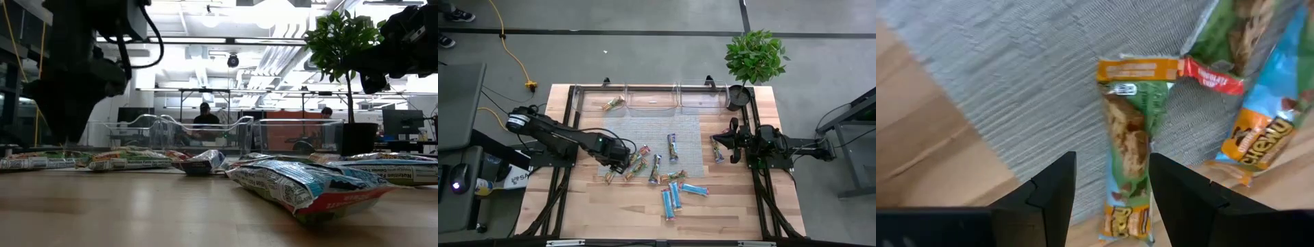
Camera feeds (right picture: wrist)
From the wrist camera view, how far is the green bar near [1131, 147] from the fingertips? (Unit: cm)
1.9

